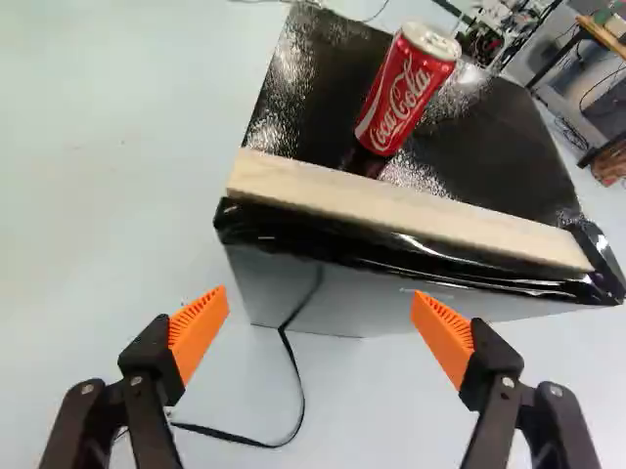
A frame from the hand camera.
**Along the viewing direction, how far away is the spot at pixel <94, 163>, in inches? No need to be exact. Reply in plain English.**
Seen from the camera, the spot at pixel <94, 163> lies at a depth of 38 in.

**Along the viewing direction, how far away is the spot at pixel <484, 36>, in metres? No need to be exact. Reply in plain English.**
In camera coordinates, the spot at pixel <484, 36> has a depth of 2.04 m.

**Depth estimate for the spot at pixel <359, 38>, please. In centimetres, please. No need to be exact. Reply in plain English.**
In camera coordinates, the spot at pixel <359, 38> has a depth of 39 cm.

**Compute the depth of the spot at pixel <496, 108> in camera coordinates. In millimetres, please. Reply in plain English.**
The depth of the spot at pixel <496, 108> is 397 mm.

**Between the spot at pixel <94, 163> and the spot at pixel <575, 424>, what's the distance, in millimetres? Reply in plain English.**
Straight-line distance, the spot at pixel <94, 163> to the spot at pixel <575, 424>: 1430 mm.

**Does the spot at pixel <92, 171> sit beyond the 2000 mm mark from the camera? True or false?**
false

